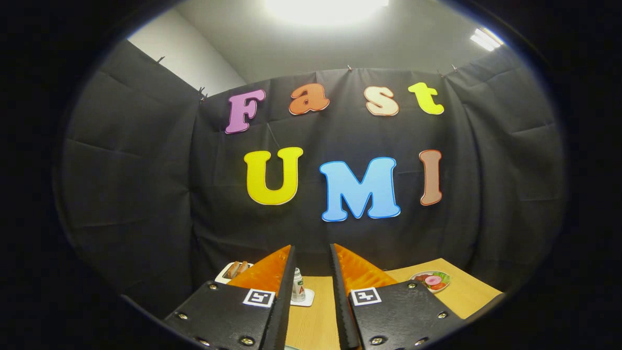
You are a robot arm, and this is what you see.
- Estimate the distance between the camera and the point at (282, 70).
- 1760 mm.
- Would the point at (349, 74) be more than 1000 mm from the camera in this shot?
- Nope.
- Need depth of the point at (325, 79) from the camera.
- 762 mm.
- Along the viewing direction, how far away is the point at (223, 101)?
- 842 mm.
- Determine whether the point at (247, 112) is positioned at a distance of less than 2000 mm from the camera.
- Yep.
